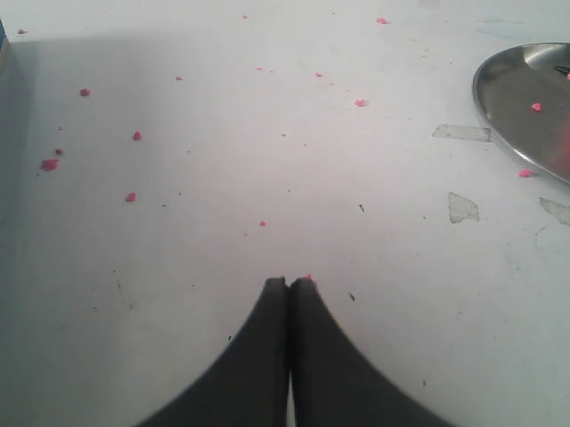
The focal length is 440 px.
<question>From the point at (221, 84), how far is the steel plate located at (508, 97), in mm? No need to be exact. (Use "skip" if it's out of view.)</question>
<answer>About 272 mm.</answer>
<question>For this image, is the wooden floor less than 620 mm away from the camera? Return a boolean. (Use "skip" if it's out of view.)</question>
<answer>skip</answer>
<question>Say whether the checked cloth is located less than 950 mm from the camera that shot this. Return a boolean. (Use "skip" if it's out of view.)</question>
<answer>skip</answer>
